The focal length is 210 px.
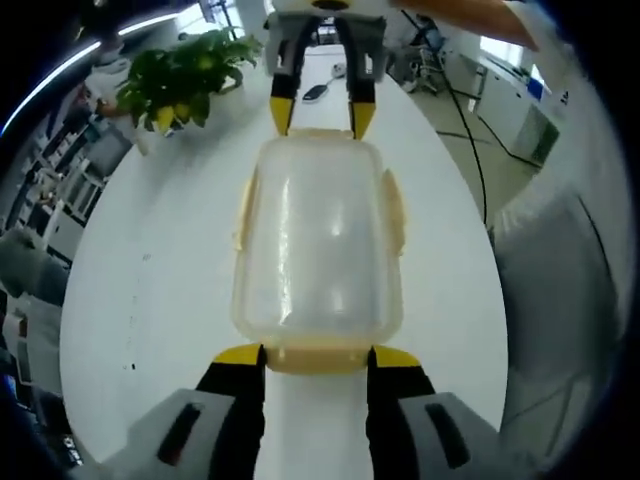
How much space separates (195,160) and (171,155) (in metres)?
0.150

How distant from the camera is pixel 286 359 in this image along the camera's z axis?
0.107 meters

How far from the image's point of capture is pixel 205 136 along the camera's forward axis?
463 millimetres

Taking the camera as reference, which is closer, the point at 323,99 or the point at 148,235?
the point at 148,235

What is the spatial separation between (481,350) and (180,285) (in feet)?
1.455

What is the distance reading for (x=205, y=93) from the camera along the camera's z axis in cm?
33.1

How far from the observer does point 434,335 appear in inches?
8.25

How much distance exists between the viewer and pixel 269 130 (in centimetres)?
42.8

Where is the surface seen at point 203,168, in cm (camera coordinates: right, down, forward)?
(-25.3, -17.7, 40.1)

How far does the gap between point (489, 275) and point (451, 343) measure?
118 millimetres

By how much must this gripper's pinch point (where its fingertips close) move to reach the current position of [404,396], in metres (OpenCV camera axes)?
(0.034, 0.003, -0.067)

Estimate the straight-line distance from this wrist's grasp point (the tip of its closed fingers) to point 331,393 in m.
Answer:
0.135

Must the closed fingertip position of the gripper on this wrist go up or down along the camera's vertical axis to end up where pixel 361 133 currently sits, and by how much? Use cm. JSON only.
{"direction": "up", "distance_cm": 15.5}

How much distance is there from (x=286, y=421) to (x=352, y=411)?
0.078 meters

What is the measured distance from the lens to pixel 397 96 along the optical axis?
18.52 inches

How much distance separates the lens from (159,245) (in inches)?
12.65

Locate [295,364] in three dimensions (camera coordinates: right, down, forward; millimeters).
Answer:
(-12, 67, 108)

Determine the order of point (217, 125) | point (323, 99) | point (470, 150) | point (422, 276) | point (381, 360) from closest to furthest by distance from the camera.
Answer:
point (381, 360) → point (422, 276) → point (217, 125) → point (323, 99) → point (470, 150)

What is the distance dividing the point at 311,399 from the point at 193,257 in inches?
10.52

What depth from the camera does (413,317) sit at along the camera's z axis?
8.80 inches

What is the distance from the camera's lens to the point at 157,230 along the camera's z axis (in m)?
0.340

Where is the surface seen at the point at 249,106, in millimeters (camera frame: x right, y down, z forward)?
(-206, -435, 521)

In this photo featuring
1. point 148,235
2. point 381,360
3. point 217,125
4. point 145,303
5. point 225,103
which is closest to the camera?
point 381,360

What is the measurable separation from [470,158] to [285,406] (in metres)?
2.100

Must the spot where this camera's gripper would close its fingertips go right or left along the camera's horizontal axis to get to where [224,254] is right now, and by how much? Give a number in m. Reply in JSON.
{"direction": "left", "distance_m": 0.134}

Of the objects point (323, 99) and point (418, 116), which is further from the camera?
point (323, 99)

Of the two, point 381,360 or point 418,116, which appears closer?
point 381,360
